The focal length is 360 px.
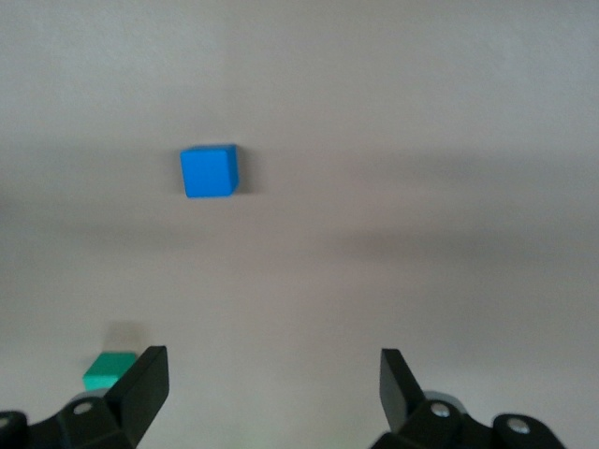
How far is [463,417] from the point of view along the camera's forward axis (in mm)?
103

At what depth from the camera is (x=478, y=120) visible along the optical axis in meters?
0.400

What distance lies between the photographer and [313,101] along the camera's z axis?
0.395 m

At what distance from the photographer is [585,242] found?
45.1 centimetres

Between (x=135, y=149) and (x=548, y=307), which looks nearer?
(x=135, y=149)

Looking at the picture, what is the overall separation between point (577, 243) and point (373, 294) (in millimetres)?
262

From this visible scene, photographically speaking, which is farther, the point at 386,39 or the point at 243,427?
the point at 243,427

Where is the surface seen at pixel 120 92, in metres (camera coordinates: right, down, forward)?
(-0.198, -0.146, 0.393)

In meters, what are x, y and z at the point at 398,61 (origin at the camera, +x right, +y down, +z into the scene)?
(0.102, -0.174, 0.380)

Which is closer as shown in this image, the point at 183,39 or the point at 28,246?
the point at 183,39

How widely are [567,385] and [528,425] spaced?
582mm

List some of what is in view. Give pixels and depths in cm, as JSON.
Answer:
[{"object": "blue block", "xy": [209, 171], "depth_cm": 37.1}, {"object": "green cube", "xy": [111, 371], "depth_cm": 48.6}]

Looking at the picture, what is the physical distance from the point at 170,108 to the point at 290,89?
134 mm

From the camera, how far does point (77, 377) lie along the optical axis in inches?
21.10

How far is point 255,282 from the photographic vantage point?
476mm

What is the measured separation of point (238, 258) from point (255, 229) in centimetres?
4.7

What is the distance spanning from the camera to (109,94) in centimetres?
39.4

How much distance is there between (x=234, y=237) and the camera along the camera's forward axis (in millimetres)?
453
